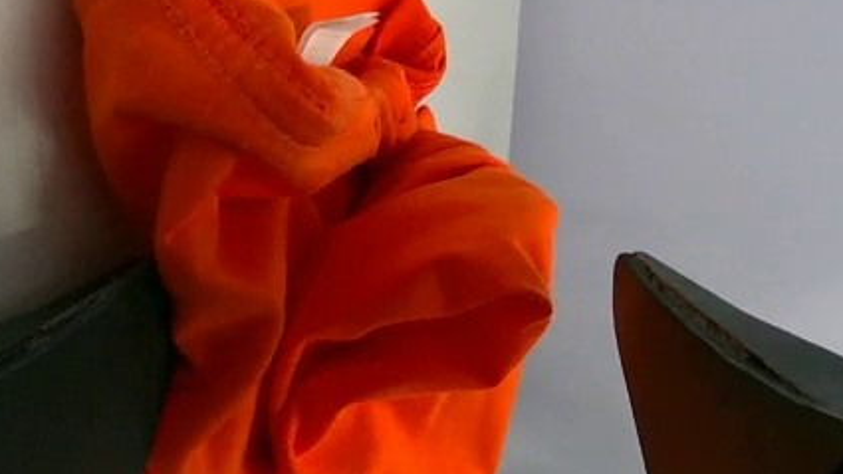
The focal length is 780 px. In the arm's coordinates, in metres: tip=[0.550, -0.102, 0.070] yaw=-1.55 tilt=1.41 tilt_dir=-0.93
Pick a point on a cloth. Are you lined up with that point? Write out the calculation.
Cloth: pixel (354, 258)
Where the gripper would land, going straight down: (400, 263)
Gap right in the image ≈ 0.004 m
Gap up in the image ≈ -0.002 m
Image right, in the arm's axes = (cos(yaw), sin(yaw)) = (cos(-1.55), sin(-1.55)) = (0.021, -1.000)
Image up, in the arm's axes = (-sin(yaw), cos(yaw)) = (1.000, 0.021)
Move = gap right × image right + gap up × image up = 0.004 × (0.021, -1.000) + (-0.002) × (1.000, 0.021) = (-0.002, -0.004) m
Goal = tip + move = (0.550, -0.102) + (-0.002, -0.004) = (0.548, -0.106) m
Length of the move = √((-0.002)² + (-0.004)²) = 0.004 m
Lined up (within 0.02 m)? 0.004 < 0.02, so yes
